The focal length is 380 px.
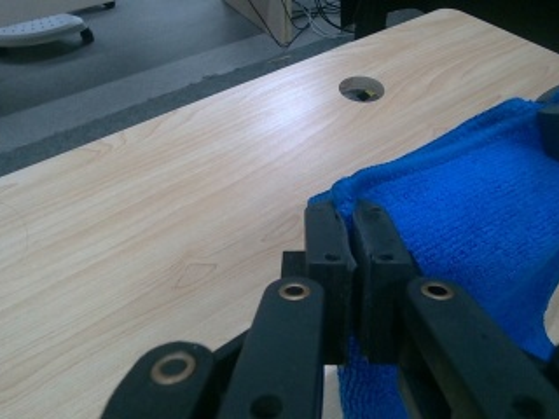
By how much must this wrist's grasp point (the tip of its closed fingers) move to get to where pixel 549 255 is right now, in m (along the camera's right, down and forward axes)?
(0.072, 0.008, 0.006)

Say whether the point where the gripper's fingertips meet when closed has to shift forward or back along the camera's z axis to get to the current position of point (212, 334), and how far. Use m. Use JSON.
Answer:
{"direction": "forward", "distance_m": 0.130}

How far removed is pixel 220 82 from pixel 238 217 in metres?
1.252

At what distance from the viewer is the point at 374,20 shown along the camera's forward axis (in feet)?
4.210

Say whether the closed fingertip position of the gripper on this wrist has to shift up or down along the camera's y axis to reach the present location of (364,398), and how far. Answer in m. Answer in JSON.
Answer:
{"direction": "down", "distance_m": 0.047}

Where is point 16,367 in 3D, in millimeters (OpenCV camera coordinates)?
(-157, 95, 236)

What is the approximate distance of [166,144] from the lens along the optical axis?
0.360m

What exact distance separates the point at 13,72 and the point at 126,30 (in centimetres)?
48.0

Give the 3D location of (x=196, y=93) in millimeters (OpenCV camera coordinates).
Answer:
(-300, -424, 1401)

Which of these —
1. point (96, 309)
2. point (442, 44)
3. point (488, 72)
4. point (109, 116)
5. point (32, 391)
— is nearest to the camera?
point (32, 391)

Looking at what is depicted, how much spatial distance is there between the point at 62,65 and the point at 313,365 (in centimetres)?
182.0

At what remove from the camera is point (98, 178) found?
13.16 inches

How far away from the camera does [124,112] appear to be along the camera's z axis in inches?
52.81

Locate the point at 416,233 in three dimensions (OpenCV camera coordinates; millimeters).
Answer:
(39, 7, 105)

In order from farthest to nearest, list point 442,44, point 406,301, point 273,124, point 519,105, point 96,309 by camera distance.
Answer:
point 442,44 → point 273,124 → point 96,309 → point 519,105 → point 406,301

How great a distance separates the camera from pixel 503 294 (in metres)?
0.117

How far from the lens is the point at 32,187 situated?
330mm

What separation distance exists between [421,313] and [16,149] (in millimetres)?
1468

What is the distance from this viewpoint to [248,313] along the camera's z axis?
25.0cm

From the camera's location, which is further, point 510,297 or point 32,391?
point 32,391

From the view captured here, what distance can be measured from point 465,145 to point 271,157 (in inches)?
8.53

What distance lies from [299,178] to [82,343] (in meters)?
0.196

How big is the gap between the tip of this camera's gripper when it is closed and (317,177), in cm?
21.7

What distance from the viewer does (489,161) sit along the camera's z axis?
5.37 inches

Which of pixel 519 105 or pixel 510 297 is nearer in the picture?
pixel 510 297

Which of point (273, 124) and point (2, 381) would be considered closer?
point (2, 381)

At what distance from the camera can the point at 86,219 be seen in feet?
1.004
